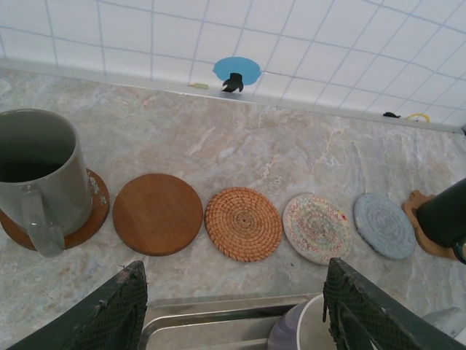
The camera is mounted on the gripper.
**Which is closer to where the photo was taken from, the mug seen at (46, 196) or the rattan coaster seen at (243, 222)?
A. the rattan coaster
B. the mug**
B. the mug

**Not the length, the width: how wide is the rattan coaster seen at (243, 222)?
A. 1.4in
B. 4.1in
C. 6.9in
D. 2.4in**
B. 4.1in

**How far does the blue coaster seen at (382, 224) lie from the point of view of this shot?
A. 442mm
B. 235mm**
A. 442mm

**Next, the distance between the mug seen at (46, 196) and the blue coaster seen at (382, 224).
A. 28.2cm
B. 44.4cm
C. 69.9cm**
B. 44.4cm

